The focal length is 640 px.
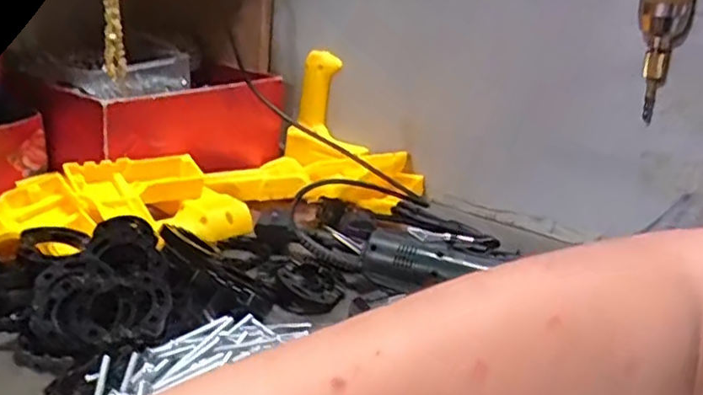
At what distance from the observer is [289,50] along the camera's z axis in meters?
0.818

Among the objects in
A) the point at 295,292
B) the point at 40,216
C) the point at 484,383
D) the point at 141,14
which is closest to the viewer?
the point at 484,383

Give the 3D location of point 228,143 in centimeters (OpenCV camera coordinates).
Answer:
(-15.2, -6.7, 79.8)

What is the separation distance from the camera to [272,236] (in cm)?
58.6

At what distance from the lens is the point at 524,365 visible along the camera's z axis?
0.204m

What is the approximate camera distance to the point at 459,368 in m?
0.201

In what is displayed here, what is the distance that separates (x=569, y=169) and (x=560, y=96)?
0.136 meters

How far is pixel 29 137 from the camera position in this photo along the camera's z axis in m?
0.644

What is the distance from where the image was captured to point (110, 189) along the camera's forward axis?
60.8 cm

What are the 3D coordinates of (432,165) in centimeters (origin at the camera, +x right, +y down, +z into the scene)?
(10.7, -4.2, 84.4)

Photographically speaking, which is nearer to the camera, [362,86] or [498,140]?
[498,140]

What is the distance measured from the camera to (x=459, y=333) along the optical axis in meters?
0.211

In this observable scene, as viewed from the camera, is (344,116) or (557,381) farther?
(344,116)

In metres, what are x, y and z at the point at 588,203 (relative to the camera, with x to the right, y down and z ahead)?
(0.281, 0.007, 0.760)

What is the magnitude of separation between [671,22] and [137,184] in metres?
0.515

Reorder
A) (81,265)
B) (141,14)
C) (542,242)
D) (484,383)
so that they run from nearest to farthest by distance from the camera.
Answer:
(484,383)
(81,265)
(542,242)
(141,14)

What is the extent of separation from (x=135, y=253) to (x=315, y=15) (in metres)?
0.446

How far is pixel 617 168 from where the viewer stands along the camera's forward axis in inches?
26.62

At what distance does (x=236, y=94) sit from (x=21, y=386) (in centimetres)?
48.1

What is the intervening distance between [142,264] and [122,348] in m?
0.081

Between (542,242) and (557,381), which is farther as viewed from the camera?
(542,242)

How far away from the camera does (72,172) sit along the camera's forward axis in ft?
1.935

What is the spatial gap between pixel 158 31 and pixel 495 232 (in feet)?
1.640
